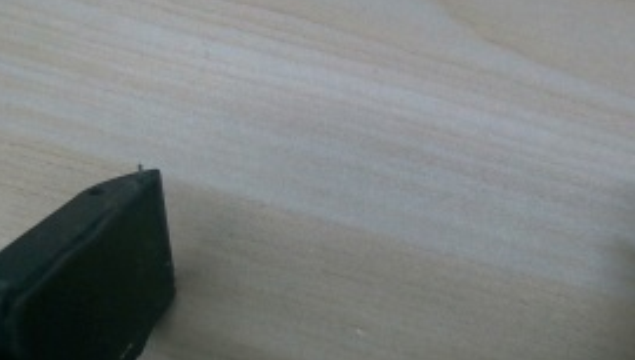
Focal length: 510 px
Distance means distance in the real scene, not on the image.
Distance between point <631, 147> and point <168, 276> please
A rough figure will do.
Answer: ~0.10 metres.
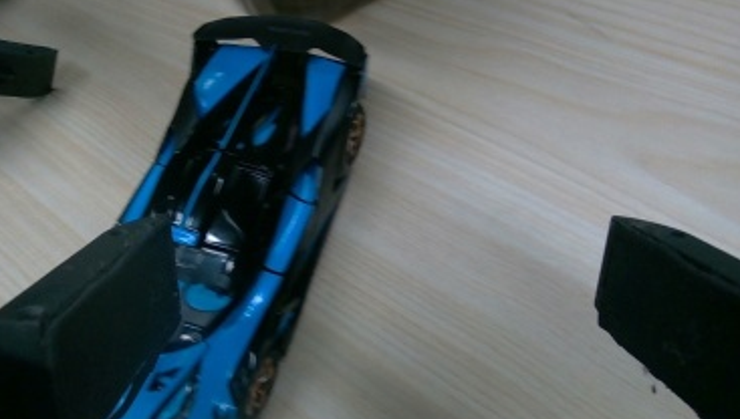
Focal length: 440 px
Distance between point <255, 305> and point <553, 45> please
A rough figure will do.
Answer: ~0.16 metres.
